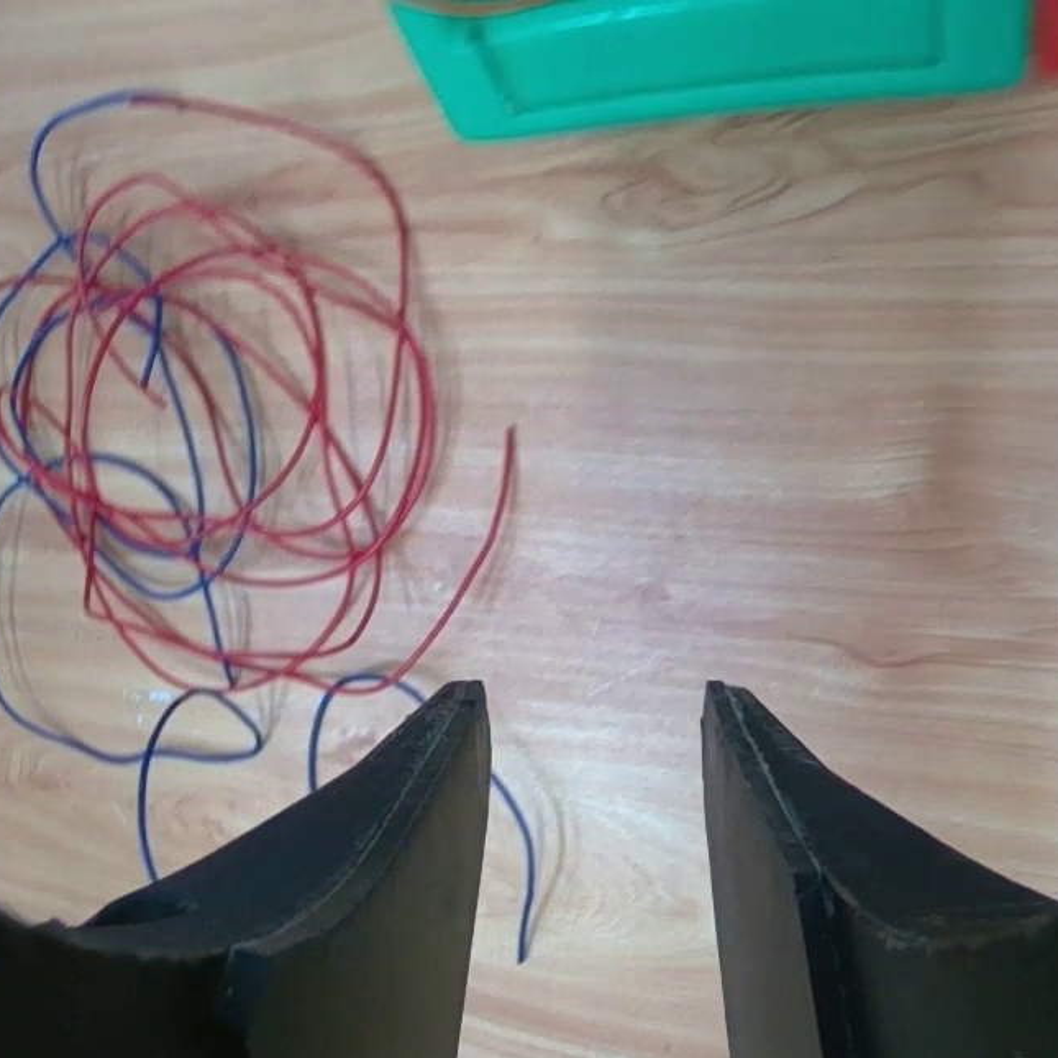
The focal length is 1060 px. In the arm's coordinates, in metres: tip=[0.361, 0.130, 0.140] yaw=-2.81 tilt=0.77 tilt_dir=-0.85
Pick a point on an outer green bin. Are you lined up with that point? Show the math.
Outer green bin: at (576, 63)
Where the gripper would land if it went straight down: (771, 570)
Offset right in the picture ≈ -0.032 m
Offset up in the picture ≈ 0.109 m
Picture right, in the arm's axes = (cos(yaw), sin(yaw)) = (cos(-2.81), sin(-2.81)) = (-0.946, -0.326)
Picture up, in the arm's axes = (-sin(yaw), cos(yaw)) = (0.326, -0.946)
Move = offset right × picture right + offset up × picture up = -0.032 × (-0.946, -0.326) + 0.109 × (0.326, -0.946) = (0.066, -0.093) m
Goal = tip + move = (0.361, 0.130) + (0.066, -0.093) = (0.427, 0.037) m
Length of the move = √(0.066² + (-0.093)²) = 0.114 m
Lined up (within 0.02 m)? 0.114 ≥ 0.02, so no
